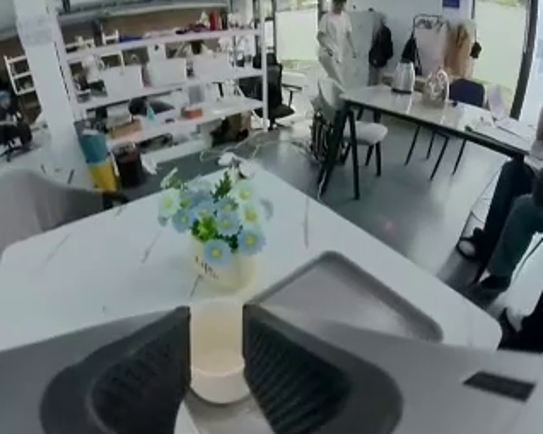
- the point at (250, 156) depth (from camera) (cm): 256
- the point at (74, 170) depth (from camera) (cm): 168
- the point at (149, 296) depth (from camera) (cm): 39
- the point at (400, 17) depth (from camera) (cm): 352
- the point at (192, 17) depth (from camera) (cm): 493
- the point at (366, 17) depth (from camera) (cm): 368
